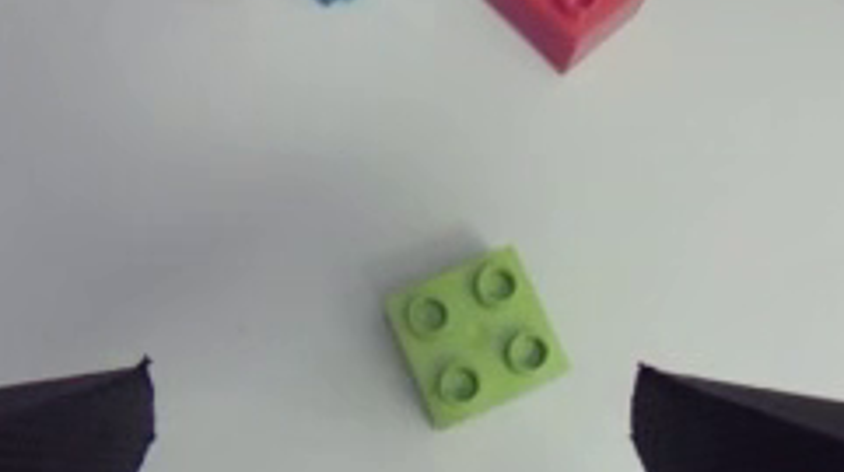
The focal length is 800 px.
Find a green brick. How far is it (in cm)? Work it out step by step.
Location: (471, 323)
Edges: (406, 366), (542, 308)
Span in the image = sqrt((542 - 406)**2 + (366 - 308)**2) = 148 px
Actual span ~ 3.2 cm
Depth = focal length * actual span / span in the image = 800 * 3.2 / 148 = 17.3 cm
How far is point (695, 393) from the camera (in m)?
0.09
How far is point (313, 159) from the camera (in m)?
0.20
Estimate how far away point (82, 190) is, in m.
0.20
